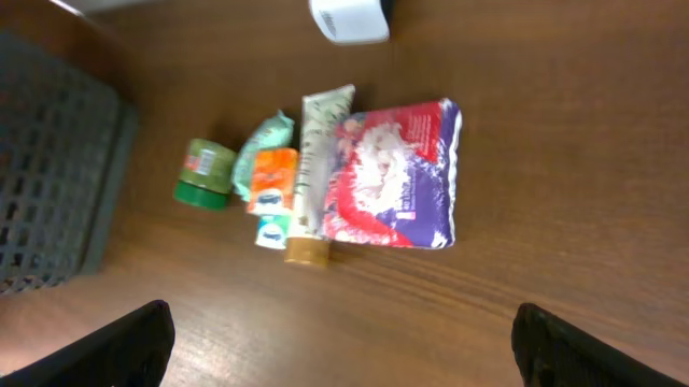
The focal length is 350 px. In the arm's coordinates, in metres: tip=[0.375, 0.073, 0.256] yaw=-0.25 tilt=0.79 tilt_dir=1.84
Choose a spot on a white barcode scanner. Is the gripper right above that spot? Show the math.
White barcode scanner: at (350, 19)
Spot straight below the gripper: (470, 290)
Error right in the image ≈ -0.105 m
Error up in the image ≈ 0.300 m
Image right, in the arm's axes = (cos(yaw), sin(yaw)) = (cos(-0.25), sin(-0.25)) = (0.969, -0.247)
Image up, in the arm's axes = (-sin(yaw), cos(yaw)) = (0.247, 0.969)
Move = error right × image right + error up × image up = -0.105 × (0.969, -0.247) + 0.300 × (0.247, 0.969) = (-0.028, 0.317) m
Target = tip + move = (0.375, 0.073) + (-0.028, 0.317) = (0.347, 0.390) m
Length of the move = √((-0.028)² + 0.317²) = 0.318 m
Lined up (within 0.02 m)? 0.318 ≥ 0.02, so no
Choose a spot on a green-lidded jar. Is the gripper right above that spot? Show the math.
Green-lidded jar: at (205, 184)
Spot straight below the gripper: (470, 290)
Error right in the image ≈ -0.306 m
Error up in the image ≈ 0.124 m
Image right, in the arm's axes = (cos(yaw), sin(yaw)) = (cos(-0.25), sin(-0.25)) = (0.969, -0.247)
Image up, in the arm's axes = (-sin(yaw), cos(yaw)) = (0.247, 0.969)
Move = error right × image right + error up × image up = -0.306 × (0.969, -0.247) + 0.124 × (0.247, 0.969) = (-0.266, 0.196) m
Target = tip + move = (0.375, 0.073) + (-0.266, 0.196) = (0.109, 0.269) m
Length of the move = √((-0.266)² + 0.196²) = 0.330 m
Lined up (within 0.02 m)? 0.330 ≥ 0.02, so no
